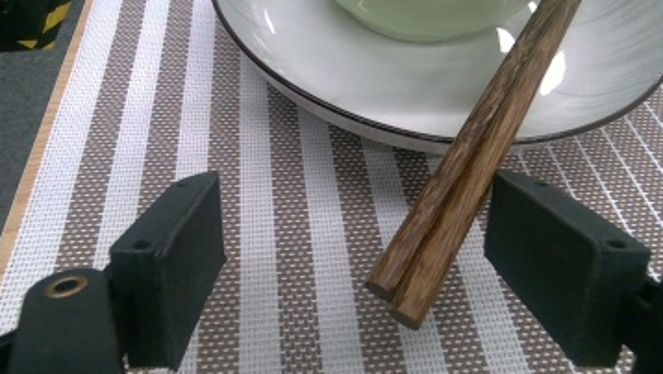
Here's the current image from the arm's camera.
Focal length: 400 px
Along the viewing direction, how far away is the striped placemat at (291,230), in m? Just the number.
0.130
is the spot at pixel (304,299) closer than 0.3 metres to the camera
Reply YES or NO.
YES
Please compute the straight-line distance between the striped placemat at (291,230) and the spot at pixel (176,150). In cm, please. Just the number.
5.3
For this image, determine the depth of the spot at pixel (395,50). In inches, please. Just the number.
6.6
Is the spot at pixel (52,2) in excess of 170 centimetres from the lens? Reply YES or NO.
NO
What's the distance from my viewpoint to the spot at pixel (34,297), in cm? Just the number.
5.7
